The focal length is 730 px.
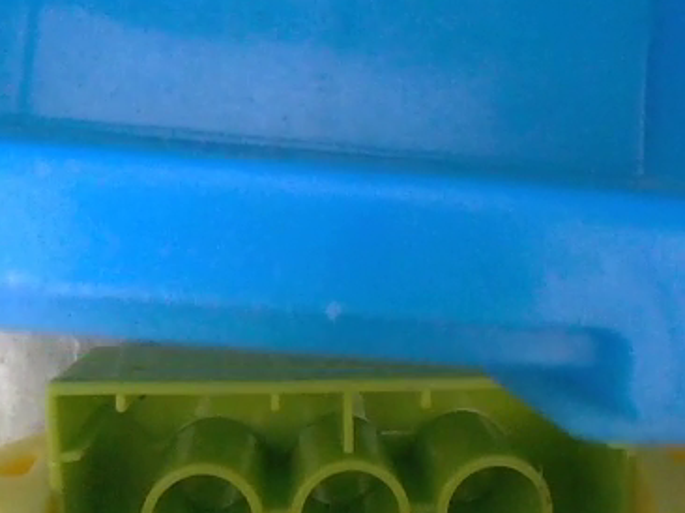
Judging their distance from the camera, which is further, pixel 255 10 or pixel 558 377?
pixel 255 10

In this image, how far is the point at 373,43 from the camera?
0.10m

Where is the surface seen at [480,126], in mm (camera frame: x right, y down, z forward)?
(19, -18, 99)

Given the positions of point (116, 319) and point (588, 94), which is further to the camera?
point (588, 94)

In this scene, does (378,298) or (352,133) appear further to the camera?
(352,133)

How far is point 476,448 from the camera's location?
8.4 centimetres

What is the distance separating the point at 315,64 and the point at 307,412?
0.04 m

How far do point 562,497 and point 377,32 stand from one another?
6.3 cm

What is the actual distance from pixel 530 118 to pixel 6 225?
74 mm

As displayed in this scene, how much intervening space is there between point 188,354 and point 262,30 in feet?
0.14

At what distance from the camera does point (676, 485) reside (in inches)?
3.00

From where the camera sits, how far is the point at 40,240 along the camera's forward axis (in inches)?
1.72

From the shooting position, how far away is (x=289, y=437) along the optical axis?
0.09 metres

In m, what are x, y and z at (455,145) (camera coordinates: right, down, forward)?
(0.015, -0.015, 0.099)

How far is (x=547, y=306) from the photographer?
4.6cm

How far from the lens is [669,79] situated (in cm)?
9.6

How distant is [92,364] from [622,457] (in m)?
0.06

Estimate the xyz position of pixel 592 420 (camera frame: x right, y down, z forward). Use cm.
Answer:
(1.6, 1.1, 4.9)

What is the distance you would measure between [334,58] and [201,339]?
60 mm

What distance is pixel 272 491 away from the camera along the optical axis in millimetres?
85

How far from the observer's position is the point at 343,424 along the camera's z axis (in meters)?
0.08
